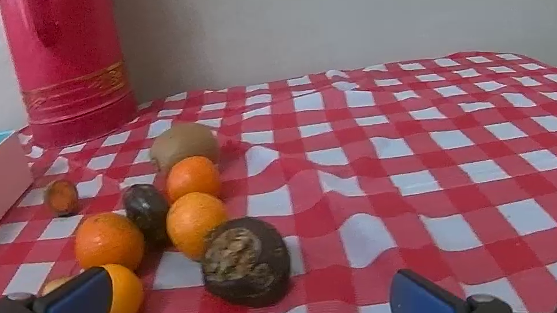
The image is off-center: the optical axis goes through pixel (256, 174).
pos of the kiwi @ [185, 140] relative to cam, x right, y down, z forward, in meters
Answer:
(-0.052, -0.024, 0.335)
